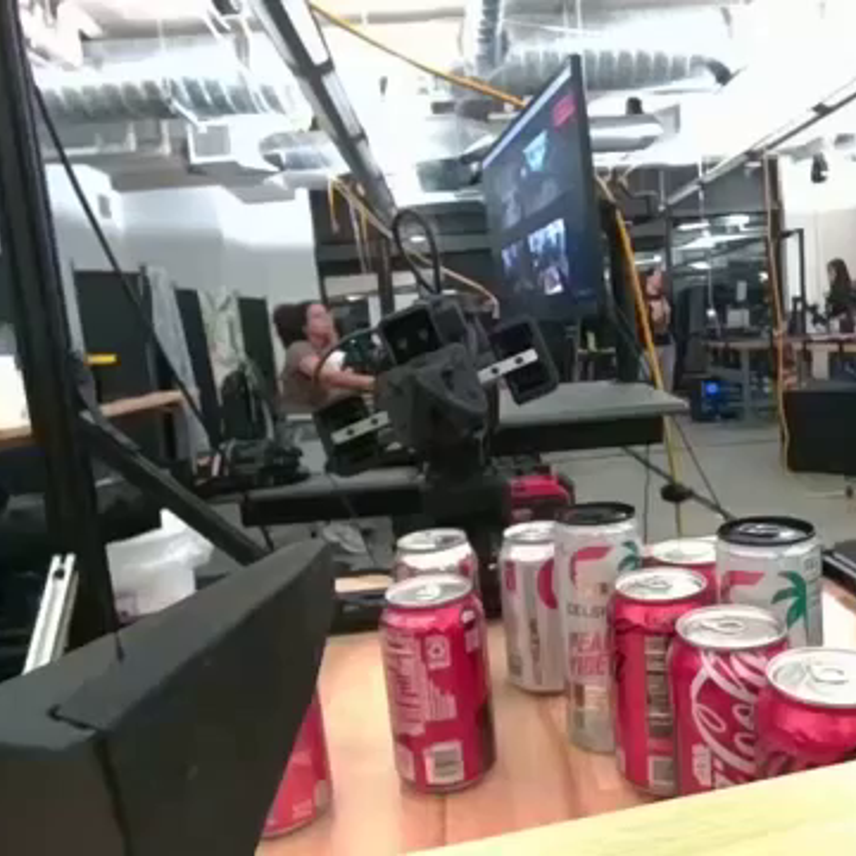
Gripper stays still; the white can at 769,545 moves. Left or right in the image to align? Left
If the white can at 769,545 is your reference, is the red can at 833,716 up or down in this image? Down
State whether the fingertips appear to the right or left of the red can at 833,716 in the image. Left
